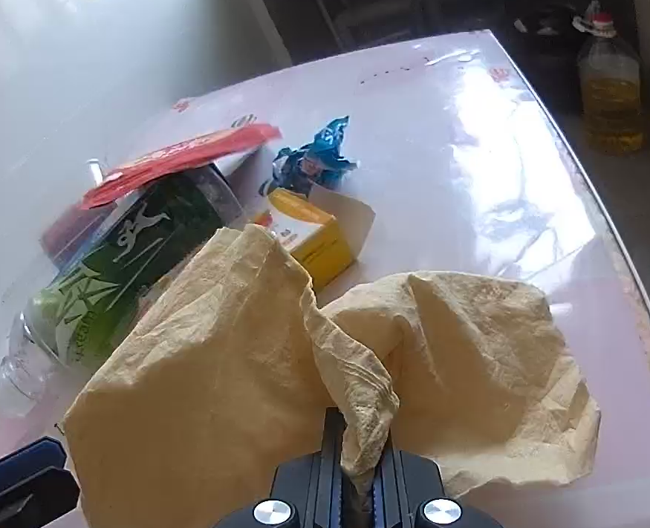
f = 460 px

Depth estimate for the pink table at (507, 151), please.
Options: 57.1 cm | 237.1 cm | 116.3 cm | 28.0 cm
28.0 cm
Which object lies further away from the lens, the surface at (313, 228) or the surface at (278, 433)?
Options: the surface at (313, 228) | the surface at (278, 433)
the surface at (313, 228)
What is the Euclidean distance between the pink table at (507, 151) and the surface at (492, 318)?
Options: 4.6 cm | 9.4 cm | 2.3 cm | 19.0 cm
19.0 cm
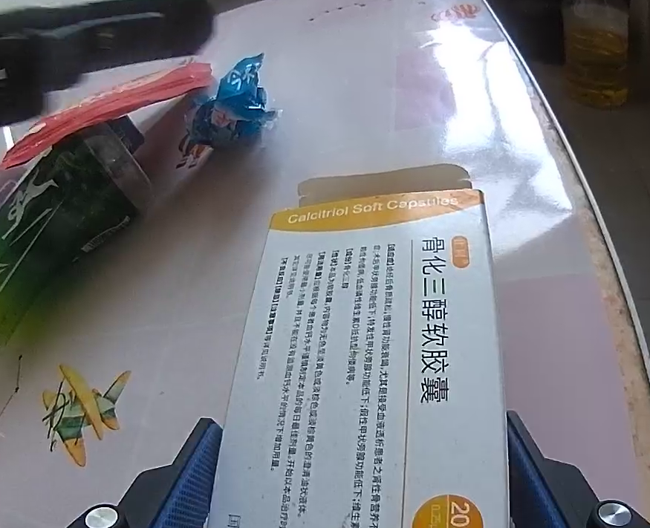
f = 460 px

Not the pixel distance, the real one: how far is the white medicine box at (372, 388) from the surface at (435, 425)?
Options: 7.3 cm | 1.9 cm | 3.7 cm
1.9 cm
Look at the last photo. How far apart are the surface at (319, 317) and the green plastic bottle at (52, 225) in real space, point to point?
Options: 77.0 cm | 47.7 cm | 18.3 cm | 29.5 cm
18.3 cm
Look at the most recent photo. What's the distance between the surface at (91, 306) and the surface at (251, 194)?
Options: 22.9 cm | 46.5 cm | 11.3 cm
11.3 cm
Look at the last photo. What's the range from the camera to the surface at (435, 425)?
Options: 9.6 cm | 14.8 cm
9.6 cm
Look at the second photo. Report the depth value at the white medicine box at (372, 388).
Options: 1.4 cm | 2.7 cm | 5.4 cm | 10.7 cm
10.7 cm
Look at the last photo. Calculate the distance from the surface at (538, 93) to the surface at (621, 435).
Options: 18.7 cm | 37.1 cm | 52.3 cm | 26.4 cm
18.7 cm
